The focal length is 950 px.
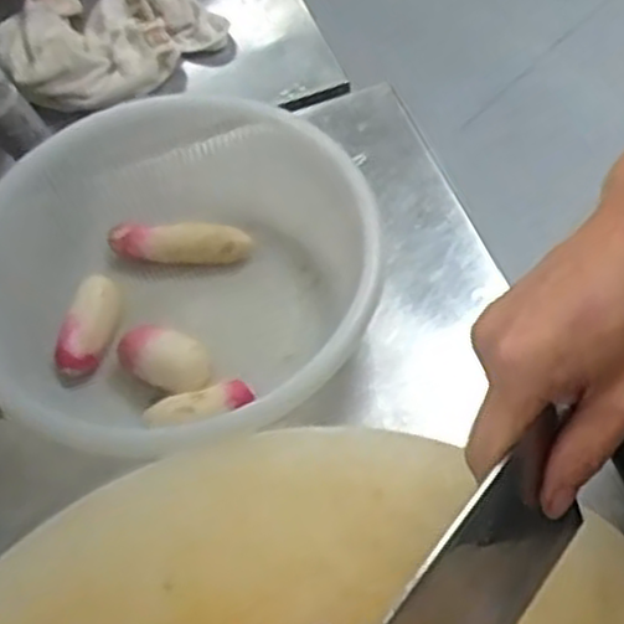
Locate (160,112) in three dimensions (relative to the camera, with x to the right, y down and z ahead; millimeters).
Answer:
(-103, -136, 651)

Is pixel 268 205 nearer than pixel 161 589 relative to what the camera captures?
No

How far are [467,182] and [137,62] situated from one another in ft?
3.538

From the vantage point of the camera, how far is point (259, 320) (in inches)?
25.61

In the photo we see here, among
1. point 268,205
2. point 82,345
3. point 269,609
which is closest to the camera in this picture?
point 269,609

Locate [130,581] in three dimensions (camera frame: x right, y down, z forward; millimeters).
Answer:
(-86, 128, 494)

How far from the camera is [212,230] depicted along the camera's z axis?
662mm

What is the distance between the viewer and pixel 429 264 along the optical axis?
0.666 metres

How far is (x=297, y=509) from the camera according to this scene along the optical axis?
0.501 metres

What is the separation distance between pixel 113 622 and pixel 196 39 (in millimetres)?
468

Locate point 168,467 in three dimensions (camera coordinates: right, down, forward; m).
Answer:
(-0.073, 0.079, 0.520)

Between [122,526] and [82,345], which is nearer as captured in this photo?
[122,526]

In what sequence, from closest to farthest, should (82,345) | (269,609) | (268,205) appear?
(269,609) → (82,345) → (268,205)

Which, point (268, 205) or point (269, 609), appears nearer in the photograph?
point (269, 609)

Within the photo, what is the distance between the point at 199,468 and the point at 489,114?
1326mm

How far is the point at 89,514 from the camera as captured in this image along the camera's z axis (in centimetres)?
51.0

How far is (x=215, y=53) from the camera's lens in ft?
2.540

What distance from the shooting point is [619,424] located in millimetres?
384

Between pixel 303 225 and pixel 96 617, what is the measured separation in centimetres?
29.8

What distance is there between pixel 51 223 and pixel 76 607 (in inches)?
9.97

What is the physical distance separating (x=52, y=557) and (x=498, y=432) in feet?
0.790

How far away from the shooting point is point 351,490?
19.78 inches

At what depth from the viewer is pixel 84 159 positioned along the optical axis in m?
0.637
